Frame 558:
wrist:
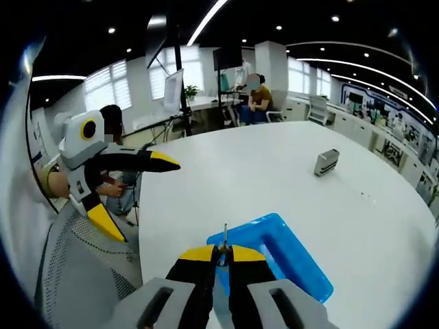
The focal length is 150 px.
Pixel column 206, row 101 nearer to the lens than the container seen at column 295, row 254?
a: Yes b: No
b
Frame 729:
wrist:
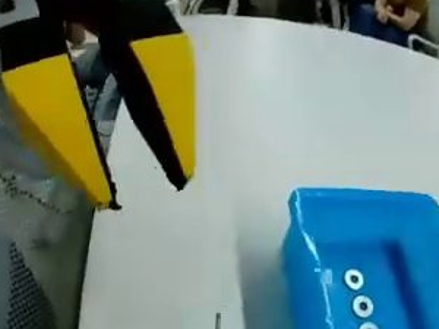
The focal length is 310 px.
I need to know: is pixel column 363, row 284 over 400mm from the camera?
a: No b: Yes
a
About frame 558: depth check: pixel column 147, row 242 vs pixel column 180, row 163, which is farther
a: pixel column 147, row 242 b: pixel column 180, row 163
b
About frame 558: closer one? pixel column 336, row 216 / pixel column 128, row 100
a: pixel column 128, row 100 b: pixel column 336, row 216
b
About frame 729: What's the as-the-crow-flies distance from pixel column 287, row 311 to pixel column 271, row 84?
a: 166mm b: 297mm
b
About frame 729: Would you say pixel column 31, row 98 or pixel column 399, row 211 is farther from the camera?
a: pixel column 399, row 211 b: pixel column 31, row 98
a
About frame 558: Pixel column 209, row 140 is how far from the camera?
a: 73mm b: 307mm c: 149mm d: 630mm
d
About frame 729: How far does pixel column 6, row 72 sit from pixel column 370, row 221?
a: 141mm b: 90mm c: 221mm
c
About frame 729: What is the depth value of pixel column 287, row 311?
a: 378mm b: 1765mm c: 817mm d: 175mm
d
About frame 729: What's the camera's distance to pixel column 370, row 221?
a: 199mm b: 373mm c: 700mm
a
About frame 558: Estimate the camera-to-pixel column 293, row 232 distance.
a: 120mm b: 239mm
b
